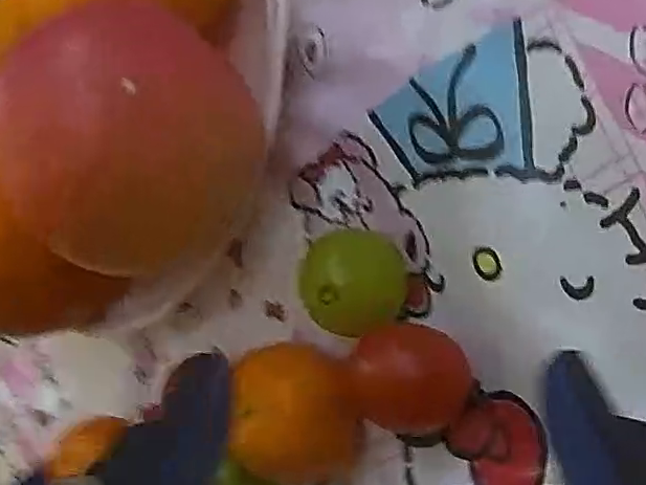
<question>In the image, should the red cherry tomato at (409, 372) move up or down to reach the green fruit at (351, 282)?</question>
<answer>up</answer>
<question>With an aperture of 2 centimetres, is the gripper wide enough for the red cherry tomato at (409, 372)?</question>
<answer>No.</answer>
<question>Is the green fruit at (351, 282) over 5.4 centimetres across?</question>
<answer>No.</answer>
